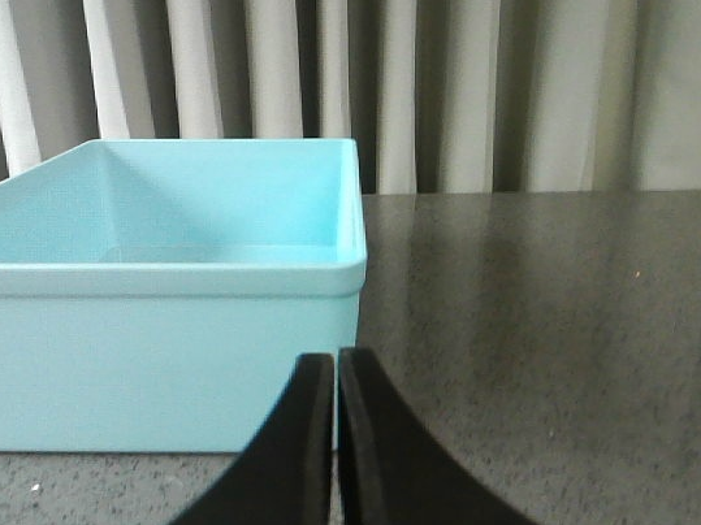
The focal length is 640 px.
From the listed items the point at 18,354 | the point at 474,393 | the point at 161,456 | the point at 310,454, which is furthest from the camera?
the point at 474,393

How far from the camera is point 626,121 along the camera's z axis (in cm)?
77.0

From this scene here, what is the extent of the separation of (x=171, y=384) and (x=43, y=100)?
22.21 inches

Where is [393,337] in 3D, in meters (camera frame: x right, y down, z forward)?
(0.029, 0.051, 0.436)

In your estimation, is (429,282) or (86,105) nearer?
(429,282)

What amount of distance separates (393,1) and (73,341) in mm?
543

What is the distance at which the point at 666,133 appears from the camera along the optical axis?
0.764 m

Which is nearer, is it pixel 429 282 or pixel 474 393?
pixel 474 393

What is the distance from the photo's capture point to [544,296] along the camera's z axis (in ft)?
1.627

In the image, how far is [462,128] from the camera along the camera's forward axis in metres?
0.758

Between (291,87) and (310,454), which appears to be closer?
(310,454)

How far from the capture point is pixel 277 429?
87 mm

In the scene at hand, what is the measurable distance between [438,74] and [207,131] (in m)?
0.283

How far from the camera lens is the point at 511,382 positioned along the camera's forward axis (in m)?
0.382

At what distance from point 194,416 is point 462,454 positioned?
5.19 inches

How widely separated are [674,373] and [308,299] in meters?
0.245

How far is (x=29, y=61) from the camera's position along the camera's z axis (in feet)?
2.320

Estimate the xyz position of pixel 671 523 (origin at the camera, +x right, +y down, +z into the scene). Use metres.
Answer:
(0.136, 0.110, 0.278)

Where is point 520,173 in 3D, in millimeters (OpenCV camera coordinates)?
(215, -113, 804)

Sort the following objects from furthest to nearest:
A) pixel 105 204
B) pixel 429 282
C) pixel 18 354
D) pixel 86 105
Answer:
pixel 86 105 > pixel 105 204 > pixel 429 282 > pixel 18 354

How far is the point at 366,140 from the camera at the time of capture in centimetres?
77.9

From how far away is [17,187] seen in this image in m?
0.447

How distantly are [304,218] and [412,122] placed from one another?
236 millimetres
